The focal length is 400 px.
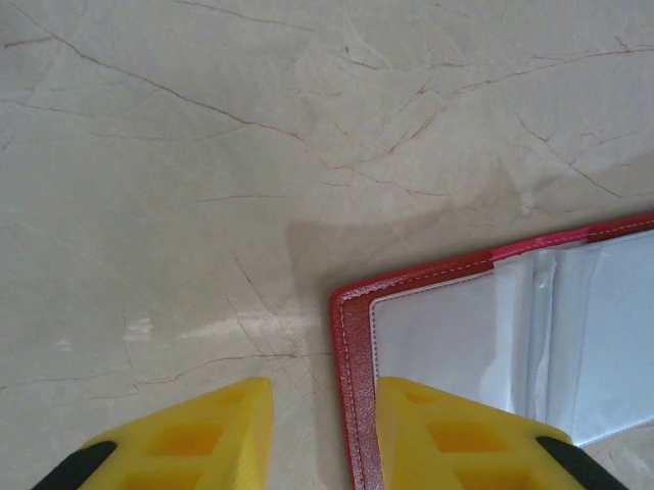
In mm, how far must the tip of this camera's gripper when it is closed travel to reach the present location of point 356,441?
61

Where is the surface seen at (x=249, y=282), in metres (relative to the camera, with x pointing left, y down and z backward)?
(0.021, 0.010, -0.117)

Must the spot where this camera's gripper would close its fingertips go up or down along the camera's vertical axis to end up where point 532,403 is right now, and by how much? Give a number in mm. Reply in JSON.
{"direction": "down", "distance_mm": 26}

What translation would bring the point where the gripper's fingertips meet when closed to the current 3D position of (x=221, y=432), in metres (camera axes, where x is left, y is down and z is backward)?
(0.018, -0.004, 0.025)

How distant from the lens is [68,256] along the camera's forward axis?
0.101m

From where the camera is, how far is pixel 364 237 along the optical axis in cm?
12.3

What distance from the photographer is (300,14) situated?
101 mm

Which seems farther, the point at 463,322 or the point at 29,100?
the point at 463,322

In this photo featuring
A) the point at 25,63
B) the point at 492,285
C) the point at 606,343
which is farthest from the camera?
the point at 606,343

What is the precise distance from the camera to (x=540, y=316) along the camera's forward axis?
142mm

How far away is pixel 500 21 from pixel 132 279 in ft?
0.418

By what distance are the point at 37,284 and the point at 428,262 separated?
0.112 meters

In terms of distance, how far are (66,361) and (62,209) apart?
4.2 cm

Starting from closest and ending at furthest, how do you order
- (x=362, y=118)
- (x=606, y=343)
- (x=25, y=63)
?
(x=25, y=63) < (x=362, y=118) < (x=606, y=343)

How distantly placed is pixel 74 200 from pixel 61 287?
0.076 ft

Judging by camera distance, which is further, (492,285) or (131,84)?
(492,285)

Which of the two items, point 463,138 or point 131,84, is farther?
point 463,138

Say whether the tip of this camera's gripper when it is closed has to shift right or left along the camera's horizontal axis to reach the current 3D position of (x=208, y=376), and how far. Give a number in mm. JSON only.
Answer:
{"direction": "left", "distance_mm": 35}

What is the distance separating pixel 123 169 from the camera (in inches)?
3.91

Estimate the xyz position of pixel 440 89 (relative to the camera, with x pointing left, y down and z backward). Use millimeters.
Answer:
(-35, -46, -117)

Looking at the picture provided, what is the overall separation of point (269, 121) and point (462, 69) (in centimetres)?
5.9

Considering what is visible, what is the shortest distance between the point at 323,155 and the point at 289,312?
4.8 cm

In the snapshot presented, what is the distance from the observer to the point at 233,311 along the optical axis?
0.118 metres

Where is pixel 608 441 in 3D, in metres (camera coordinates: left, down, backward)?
(-0.138, 0.094, -0.191)

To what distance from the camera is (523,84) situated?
0.124 meters

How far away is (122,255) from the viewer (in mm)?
105

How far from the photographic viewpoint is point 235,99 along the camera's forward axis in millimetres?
102
